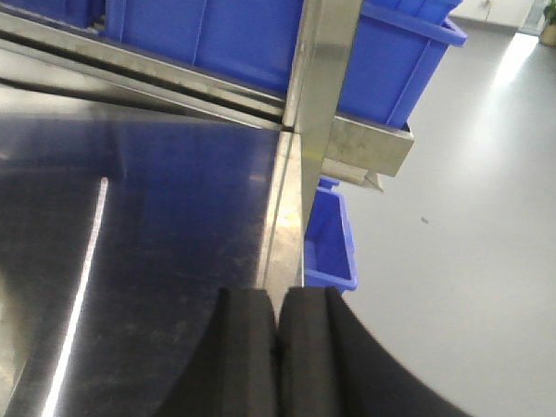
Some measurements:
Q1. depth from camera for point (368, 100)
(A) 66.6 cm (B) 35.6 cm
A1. A

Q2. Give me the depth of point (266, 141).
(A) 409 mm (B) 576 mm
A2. B

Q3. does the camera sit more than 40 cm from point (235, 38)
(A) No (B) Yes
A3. B

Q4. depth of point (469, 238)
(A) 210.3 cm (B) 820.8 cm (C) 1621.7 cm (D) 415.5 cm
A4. A

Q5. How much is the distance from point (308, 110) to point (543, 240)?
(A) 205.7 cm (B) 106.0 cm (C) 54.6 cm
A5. A

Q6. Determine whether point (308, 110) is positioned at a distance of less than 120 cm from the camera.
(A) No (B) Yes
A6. B

